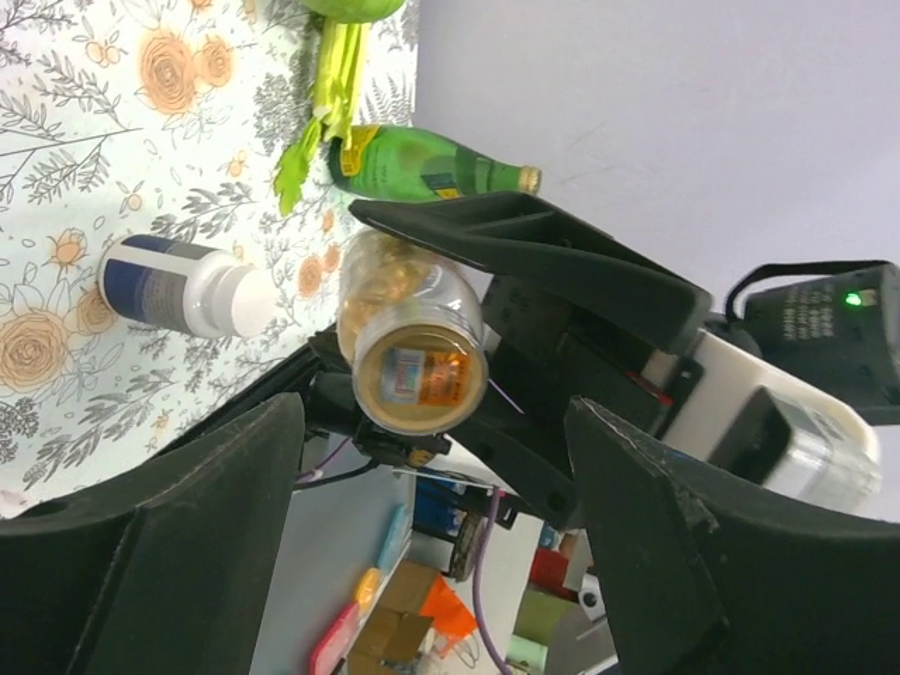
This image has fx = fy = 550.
The pill bottle at <183, 287> — how wide is it in reality?
a) 75 millimeters
b) 47 millimeters
Answer: b)
How far off is the gold cap from whoever took this picture?
a) 293 millimeters
b) 461 millimeters
Answer: b)
What is the length of the pill bottle at <183, 287> at its widest or tallest, whichever is longer?
a) 10 millimeters
b) 95 millimeters
c) 46 millimeters
d) 22 millimeters
Answer: b)
